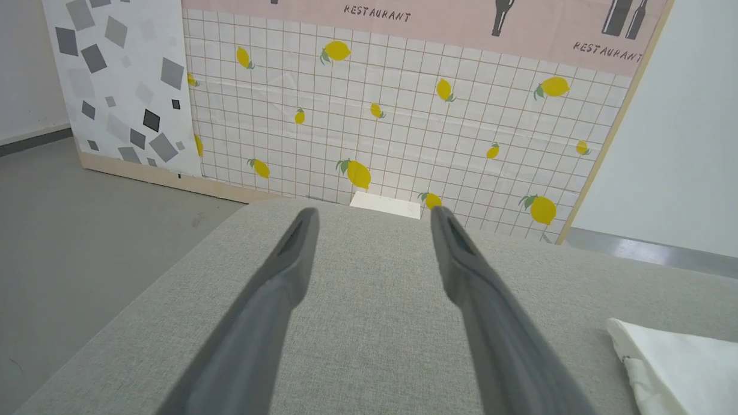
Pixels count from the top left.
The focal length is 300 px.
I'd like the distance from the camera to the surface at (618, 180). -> About 103.7 centimeters from the camera.
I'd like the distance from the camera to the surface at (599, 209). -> About 109.6 centimeters from the camera.
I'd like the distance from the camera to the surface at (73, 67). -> About 93.9 centimeters from the camera.
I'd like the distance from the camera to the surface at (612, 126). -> About 79.2 centimeters from the camera.
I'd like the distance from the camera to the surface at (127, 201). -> About 102.5 centimeters from the camera.
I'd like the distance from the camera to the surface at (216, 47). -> About 84.8 centimeters from the camera.
